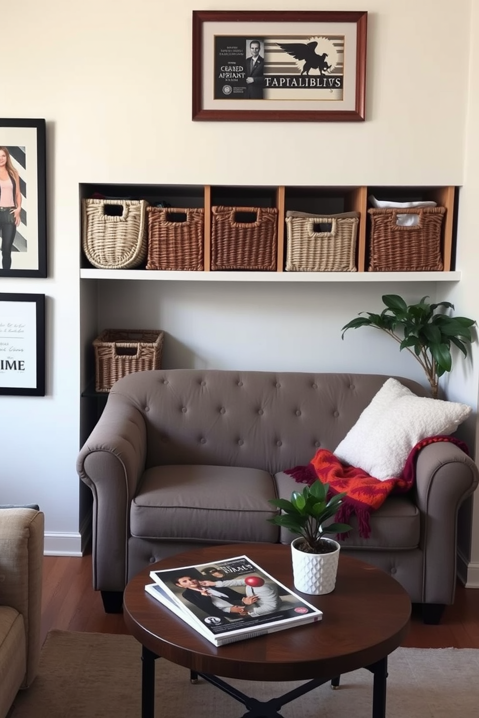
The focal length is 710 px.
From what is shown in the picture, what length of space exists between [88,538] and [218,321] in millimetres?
1190

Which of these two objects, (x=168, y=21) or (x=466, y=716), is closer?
(x=466, y=716)

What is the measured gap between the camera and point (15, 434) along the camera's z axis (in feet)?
10.4

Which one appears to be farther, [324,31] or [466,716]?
[324,31]

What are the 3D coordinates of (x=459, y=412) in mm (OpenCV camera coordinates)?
(840, 205, 2711)

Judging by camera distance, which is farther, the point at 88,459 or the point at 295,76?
the point at 295,76

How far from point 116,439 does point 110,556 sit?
42 cm

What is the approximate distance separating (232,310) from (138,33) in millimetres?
1289

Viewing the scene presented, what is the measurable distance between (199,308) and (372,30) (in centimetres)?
144

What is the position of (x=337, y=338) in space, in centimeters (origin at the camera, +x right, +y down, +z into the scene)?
(48, -10, 346)

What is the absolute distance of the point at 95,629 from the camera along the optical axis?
251cm

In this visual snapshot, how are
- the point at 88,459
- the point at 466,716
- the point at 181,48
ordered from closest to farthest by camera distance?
the point at 466,716 < the point at 88,459 < the point at 181,48

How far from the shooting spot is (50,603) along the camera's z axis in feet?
8.87

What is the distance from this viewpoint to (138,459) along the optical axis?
2.76 meters

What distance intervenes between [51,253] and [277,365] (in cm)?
118

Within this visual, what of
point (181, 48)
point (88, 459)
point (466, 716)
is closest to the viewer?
point (466, 716)

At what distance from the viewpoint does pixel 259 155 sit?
3037mm

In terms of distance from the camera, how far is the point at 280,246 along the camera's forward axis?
10.1 ft

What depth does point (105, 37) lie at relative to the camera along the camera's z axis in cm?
299

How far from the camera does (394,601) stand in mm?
1835

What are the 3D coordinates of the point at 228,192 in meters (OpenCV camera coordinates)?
(-0.05, -0.77, 3.29)

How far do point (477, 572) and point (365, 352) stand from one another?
1116mm

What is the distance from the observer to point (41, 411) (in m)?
3.15
